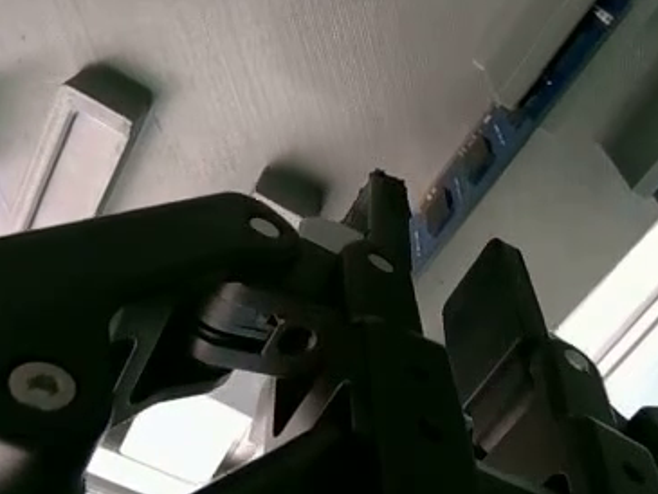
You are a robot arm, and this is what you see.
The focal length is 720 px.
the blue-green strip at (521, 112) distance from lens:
14.4 cm.
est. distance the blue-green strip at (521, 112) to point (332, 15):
4.8 cm.
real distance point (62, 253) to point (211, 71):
8.7 cm.
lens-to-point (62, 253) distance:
9.3 cm.
